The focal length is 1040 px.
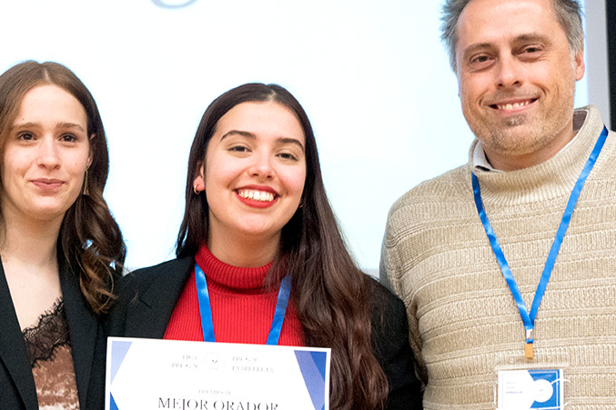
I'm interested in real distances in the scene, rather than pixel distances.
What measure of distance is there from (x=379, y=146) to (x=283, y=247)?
1804mm

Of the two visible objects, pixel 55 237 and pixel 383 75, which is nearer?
pixel 55 237

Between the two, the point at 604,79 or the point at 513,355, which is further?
the point at 604,79

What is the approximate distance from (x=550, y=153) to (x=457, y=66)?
20 centimetres

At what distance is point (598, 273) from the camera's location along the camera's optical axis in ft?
5.01

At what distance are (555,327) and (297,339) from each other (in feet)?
1.19

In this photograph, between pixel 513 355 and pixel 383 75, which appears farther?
pixel 383 75

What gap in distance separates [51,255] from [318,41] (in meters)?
1.97

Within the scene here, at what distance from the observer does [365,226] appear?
340 cm

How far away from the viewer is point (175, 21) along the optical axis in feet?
10.9

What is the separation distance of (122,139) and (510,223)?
188 cm

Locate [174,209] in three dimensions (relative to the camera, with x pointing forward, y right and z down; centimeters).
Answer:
(324, -42, 1)

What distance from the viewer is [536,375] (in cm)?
148

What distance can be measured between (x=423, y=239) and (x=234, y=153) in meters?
0.34

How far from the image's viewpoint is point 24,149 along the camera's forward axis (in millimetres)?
1499

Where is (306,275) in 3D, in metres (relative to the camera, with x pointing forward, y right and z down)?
(1.58, 0.00, 0.11)

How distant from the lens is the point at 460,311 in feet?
5.13

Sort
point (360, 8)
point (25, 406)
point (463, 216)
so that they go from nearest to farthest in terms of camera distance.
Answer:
point (25, 406) < point (463, 216) < point (360, 8)

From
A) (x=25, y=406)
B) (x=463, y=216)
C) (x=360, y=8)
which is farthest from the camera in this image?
(x=360, y=8)

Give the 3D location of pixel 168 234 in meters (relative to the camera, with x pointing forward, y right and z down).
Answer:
(3.24, -0.44, 0.09)

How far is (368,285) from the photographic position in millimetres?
1608

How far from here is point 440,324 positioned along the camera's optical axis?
5.18 ft

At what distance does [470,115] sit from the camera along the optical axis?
5.44ft
